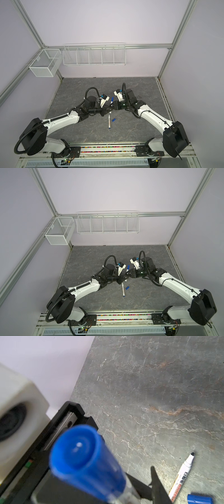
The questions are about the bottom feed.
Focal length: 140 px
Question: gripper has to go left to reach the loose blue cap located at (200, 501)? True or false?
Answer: false

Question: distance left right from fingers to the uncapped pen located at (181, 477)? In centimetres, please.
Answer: right 8.4 cm

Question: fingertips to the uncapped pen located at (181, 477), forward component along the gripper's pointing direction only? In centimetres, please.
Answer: approximately 9.3 cm

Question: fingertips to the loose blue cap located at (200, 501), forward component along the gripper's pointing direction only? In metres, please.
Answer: approximately 0.062 m

